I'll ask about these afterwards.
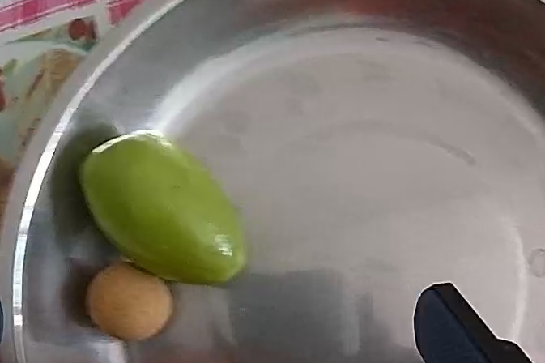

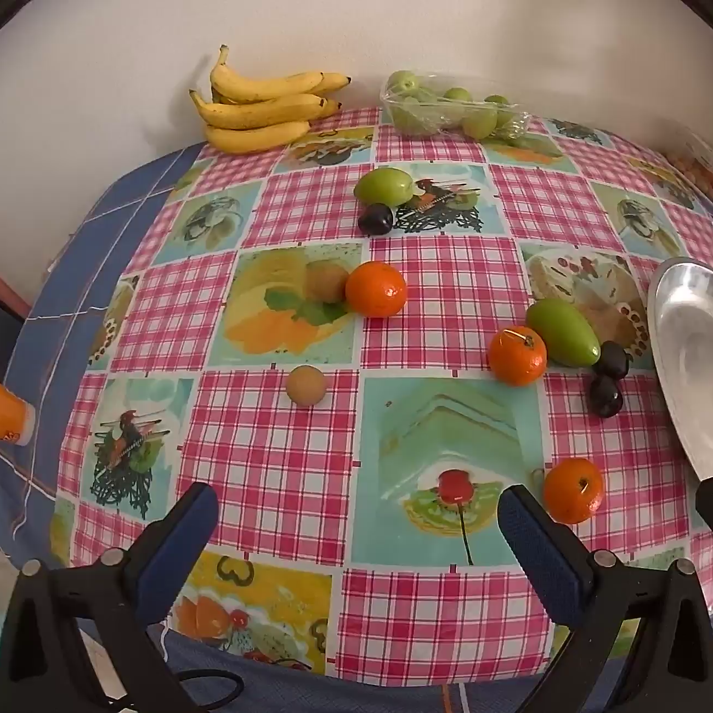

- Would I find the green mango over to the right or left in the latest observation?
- right
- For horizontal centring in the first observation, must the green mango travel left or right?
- right
